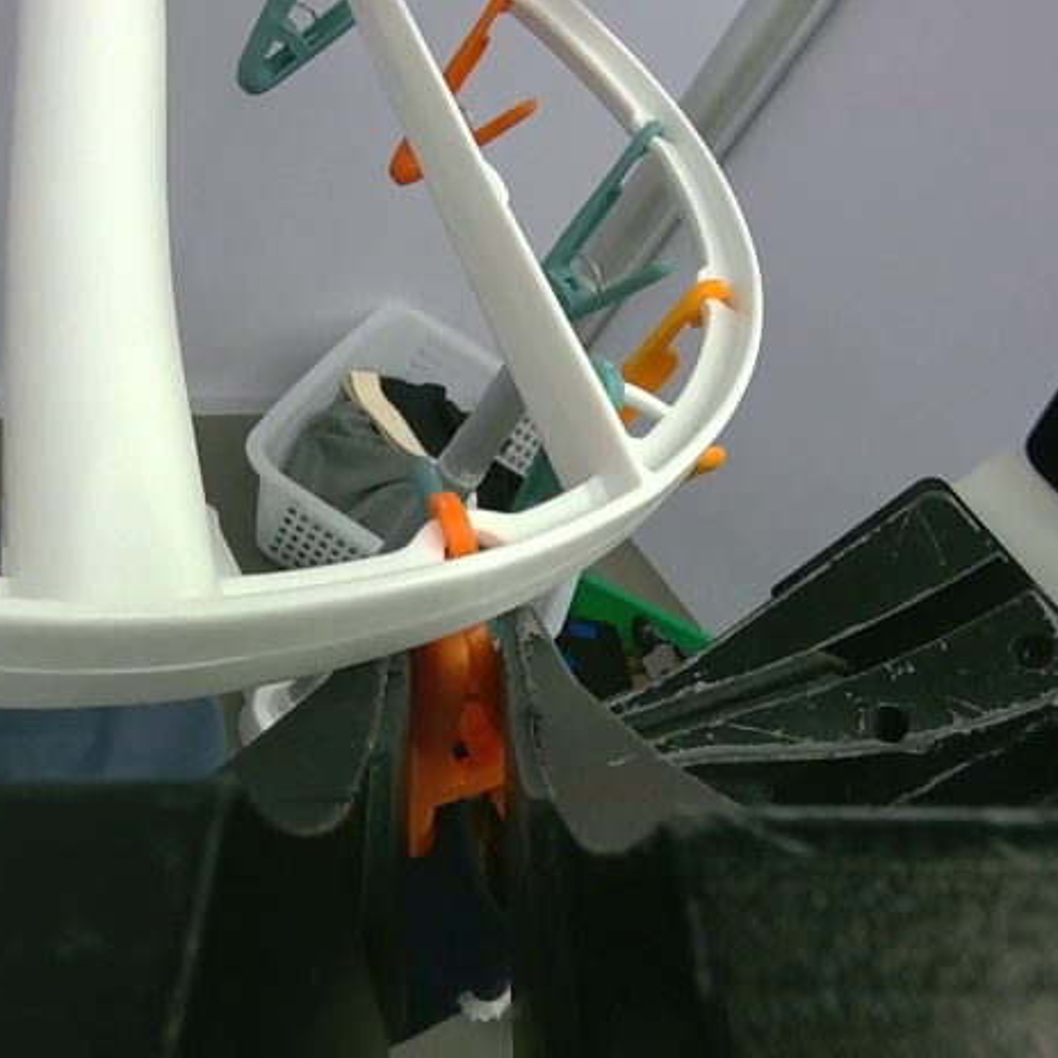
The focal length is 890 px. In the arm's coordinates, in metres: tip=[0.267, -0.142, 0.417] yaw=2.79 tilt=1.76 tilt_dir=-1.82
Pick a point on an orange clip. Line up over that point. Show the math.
Orange clip: at (454, 669)
Where the gripper would land: (459, 626)
Error right in the image ≈ -0.008 m
Error up in the image ≈ -0.025 m
Image right, in the arm's axes = (cos(yaw), sin(yaw)) = (cos(2.79), sin(2.79)) = (-0.939, 0.344)
Image up, in the arm's axes = (-sin(yaw), cos(yaw)) = (-0.344, -0.939)
Move = error right × image right + error up × image up = -0.008 × (-0.939, 0.344) + (-0.025) × (-0.344, -0.939) = (0.016, 0.021) m
Target = tip + move = (0.267, -0.142) + (0.016, 0.021) = (0.283, -0.121) m
Length of the move = √(0.016² + 0.021²) = 0.026 m
Lined up before moving (within 0.02 m)? 0.026 ≥ 0.02, so no
